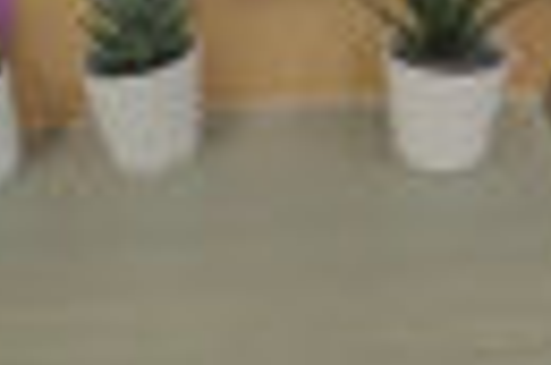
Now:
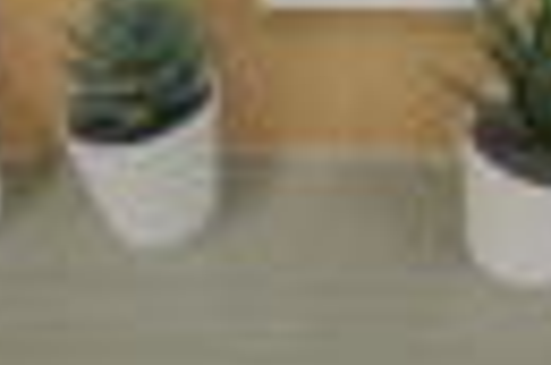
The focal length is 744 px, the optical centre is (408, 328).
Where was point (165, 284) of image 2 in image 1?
[163, 194]
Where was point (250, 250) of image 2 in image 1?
[228, 168]
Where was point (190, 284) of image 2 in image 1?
[183, 192]
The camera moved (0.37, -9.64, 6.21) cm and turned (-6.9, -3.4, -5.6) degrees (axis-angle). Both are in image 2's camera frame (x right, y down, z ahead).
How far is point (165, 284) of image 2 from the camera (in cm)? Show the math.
Match in image 1: (163, 194)
Lens distortion: too large to triangulate
Depth by eye ≈ 26.7 cm
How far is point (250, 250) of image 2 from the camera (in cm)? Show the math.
Match in image 1: (228, 168)
Lens distortion: too large to triangulate
Depth by eye ≈ 27.9 cm
